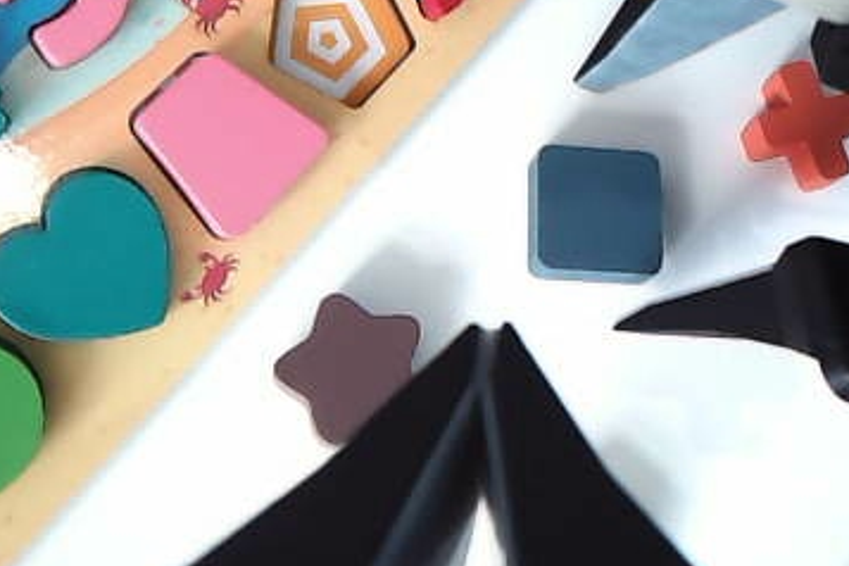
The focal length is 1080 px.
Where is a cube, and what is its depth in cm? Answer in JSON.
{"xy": [598, 215], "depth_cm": 26.6}
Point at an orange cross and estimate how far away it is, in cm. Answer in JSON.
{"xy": [805, 122], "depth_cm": 28.8}
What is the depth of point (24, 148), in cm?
22.5
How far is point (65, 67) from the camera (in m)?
0.228
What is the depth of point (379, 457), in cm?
8.7
